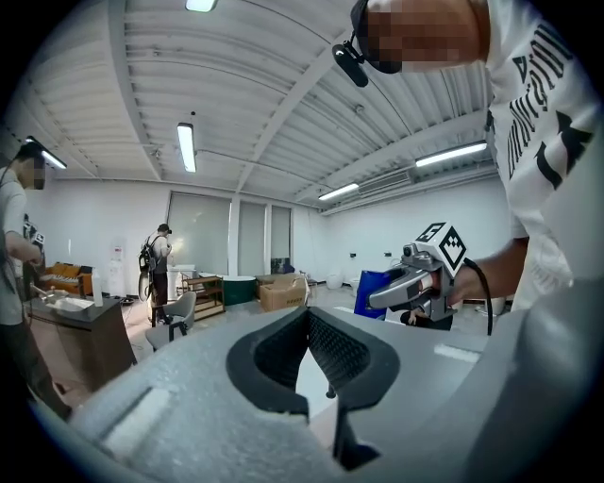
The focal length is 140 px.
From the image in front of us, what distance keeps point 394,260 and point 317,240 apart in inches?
104.51

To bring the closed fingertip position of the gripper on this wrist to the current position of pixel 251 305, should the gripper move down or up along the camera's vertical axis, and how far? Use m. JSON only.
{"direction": "down", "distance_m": 1.413}

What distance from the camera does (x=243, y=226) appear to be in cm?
383.4

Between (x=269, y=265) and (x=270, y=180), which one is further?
(x=269, y=265)

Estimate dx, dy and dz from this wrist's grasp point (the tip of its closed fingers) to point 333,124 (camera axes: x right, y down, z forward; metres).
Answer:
(0.414, -1.665, 1.576)

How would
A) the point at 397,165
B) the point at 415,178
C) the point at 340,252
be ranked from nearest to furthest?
1. the point at 397,165
2. the point at 415,178
3. the point at 340,252

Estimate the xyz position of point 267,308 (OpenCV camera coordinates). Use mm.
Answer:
(-707, 1364, 2571)

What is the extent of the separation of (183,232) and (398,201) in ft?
18.31

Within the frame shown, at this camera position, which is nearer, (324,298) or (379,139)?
(379,139)

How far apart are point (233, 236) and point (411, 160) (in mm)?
4515

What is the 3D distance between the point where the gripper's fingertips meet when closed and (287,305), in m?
2.83

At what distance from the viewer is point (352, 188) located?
304.0 centimetres

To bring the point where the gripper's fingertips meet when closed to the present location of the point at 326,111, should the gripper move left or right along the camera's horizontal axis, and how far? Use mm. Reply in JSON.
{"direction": "right", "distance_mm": 278}

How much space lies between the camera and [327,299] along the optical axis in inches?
135.09

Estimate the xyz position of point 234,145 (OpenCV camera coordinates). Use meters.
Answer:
(-1.182, -1.583, 2.039)

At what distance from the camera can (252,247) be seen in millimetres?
3944

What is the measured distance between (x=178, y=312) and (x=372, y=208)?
4712 millimetres

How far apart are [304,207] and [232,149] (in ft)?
10.32

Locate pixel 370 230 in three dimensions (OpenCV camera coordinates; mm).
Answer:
(1979, -228, 4006)

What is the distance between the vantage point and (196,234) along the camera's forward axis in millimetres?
3099

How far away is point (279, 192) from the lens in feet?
13.72

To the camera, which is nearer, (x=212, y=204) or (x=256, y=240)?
(x=212, y=204)

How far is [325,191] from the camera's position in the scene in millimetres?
3911

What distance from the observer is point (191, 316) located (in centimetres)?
96.2

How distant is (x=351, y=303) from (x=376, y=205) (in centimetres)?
281.6

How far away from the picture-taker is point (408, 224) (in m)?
3.13

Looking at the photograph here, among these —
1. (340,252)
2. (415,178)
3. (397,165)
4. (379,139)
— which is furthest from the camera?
(340,252)
